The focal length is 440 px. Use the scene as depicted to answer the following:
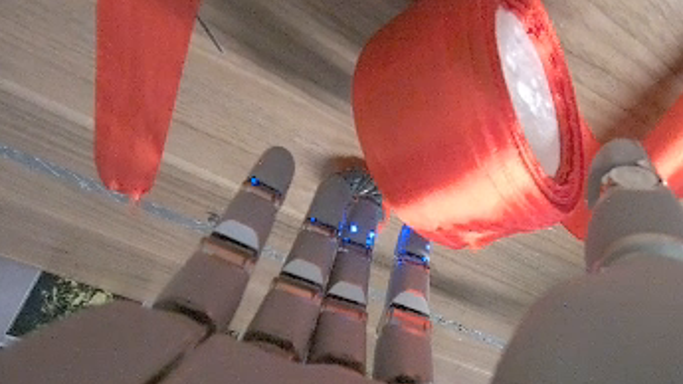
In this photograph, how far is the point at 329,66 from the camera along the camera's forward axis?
0.226m

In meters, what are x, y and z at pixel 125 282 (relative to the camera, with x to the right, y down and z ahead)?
(-0.242, 0.100, 0.539)

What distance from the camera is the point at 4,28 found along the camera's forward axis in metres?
0.263

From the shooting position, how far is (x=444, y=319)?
43.8cm

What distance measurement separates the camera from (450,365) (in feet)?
1.814

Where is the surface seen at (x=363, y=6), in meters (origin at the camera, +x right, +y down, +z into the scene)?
(0.011, -0.070, 0.197)

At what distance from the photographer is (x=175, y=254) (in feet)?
1.459

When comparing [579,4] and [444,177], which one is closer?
[444,177]

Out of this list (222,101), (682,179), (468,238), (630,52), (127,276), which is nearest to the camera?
(468,238)

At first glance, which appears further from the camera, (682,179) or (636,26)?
(682,179)

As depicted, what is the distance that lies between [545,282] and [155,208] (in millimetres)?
320

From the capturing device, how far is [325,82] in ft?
0.769

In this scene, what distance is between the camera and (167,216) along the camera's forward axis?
388 millimetres

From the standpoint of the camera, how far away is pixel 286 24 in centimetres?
21.4

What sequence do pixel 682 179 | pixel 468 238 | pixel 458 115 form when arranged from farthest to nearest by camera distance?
pixel 682 179 > pixel 468 238 > pixel 458 115

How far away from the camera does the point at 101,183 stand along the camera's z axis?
0.366 meters

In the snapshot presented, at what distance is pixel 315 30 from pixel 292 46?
16mm

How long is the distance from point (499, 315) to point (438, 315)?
6.3 cm

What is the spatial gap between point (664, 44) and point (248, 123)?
210 millimetres

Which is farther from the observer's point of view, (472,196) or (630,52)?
(630,52)

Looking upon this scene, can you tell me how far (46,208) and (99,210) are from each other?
0.181 ft

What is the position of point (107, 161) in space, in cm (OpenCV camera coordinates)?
(-15.6, -1.6, 33.4)

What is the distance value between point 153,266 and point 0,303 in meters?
0.195
